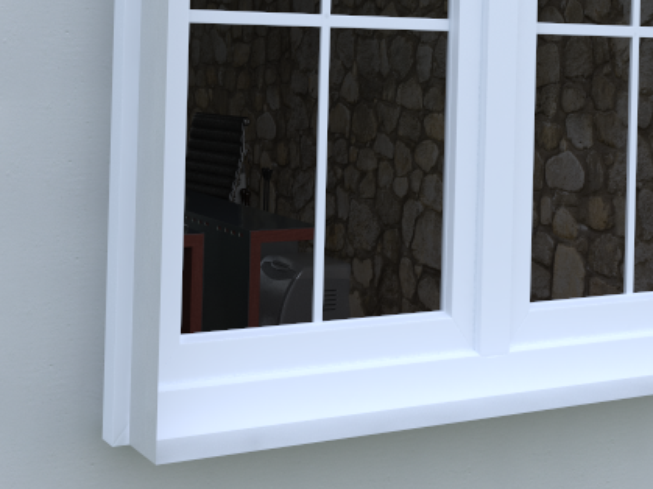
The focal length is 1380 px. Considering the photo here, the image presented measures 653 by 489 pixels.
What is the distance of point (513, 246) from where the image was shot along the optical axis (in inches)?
108

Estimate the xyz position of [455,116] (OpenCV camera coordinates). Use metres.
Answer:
(0.25, -0.24, 2.64)

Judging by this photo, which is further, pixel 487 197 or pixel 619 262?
pixel 619 262

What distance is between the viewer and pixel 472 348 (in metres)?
2.73

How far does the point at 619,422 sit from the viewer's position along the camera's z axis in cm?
308

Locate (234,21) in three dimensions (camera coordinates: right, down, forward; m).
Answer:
(-0.16, -0.39, 2.43)

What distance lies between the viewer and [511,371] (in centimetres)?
276

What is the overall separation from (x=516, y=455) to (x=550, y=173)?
211 cm

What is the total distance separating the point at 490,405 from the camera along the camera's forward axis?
267 cm

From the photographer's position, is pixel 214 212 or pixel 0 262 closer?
pixel 0 262

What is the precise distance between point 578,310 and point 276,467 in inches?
26.8

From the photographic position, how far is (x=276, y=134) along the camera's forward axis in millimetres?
6958

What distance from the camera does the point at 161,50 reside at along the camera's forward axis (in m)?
2.23

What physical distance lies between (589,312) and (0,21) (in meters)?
1.31

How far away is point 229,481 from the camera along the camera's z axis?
2.66 metres

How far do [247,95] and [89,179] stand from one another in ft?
15.9

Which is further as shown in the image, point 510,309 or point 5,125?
point 510,309

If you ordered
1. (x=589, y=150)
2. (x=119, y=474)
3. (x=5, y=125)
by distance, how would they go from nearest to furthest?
(x=5, y=125) < (x=119, y=474) < (x=589, y=150)

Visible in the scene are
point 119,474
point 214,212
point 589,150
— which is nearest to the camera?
point 119,474

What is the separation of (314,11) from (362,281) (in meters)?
1.32

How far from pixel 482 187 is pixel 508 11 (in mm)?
347

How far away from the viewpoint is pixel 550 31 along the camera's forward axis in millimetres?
2743

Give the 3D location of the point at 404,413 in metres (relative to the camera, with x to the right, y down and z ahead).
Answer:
(0.15, 0.31, 2.61)
